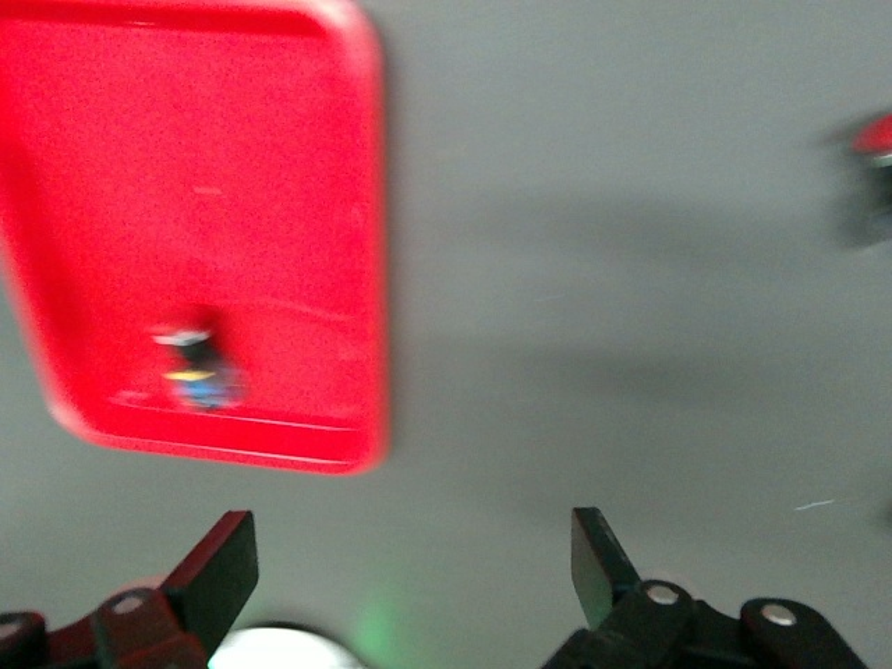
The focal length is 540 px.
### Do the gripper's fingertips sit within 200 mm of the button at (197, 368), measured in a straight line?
no

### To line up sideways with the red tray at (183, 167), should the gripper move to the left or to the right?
left

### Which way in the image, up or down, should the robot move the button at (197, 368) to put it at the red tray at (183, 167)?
up

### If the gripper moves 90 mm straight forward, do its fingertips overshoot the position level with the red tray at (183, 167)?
no

